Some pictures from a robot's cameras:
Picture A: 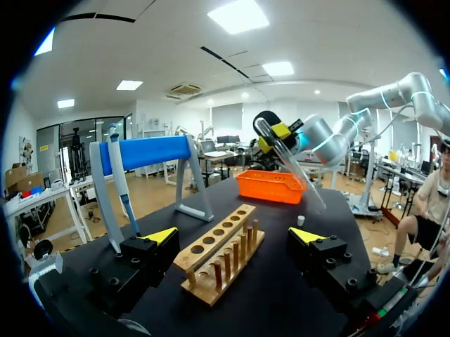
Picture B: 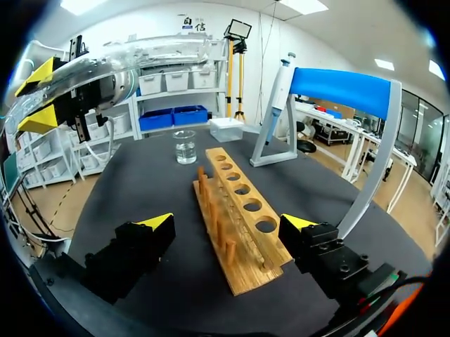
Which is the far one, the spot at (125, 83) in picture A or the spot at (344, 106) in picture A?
The spot at (344, 106) in picture A.

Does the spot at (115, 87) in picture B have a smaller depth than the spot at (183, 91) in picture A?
Yep.

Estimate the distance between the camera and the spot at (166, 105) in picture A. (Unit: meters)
About 4.56 m.

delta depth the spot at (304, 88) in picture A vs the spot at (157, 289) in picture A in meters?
About 3.16 m.

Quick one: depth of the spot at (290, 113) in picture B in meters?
About 0.37 m.

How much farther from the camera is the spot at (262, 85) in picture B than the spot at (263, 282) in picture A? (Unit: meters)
2.10 m.

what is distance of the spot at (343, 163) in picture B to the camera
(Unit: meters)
About 1.66 m.

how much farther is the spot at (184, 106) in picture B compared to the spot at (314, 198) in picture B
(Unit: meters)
About 1.82 m.

